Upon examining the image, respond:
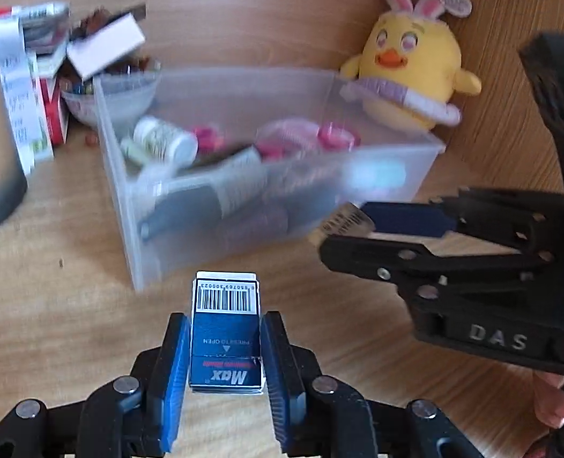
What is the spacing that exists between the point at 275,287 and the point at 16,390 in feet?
0.554

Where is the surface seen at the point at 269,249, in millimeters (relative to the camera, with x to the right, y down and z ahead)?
(-8, 14, 231)

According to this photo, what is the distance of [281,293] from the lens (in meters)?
0.207

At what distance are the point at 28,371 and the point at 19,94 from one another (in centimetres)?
22.7

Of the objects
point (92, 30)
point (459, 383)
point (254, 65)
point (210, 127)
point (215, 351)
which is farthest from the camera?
point (254, 65)

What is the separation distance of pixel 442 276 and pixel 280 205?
114 mm

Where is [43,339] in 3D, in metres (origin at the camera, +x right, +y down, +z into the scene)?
(-0.131, 0.063, 0.141)

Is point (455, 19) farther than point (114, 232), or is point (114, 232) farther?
point (455, 19)

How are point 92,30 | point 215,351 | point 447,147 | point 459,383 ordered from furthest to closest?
point 447,147 > point 92,30 > point 459,383 > point 215,351

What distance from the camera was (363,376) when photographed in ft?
0.573

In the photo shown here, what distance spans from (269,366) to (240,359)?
0.075ft

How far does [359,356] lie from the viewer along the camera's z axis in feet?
0.603

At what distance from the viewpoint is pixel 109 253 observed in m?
0.196

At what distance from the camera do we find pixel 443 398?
17.1cm

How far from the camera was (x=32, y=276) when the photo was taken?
0.545ft

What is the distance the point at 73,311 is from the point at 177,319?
10.3cm

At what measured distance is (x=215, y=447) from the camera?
0.129 metres

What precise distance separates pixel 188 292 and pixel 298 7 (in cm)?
39.7

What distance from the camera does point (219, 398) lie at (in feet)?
0.487

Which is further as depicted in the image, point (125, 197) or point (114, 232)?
point (114, 232)

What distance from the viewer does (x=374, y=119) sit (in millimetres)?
315

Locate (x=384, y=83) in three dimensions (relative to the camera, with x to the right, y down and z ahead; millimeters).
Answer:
(133, -179, 369)
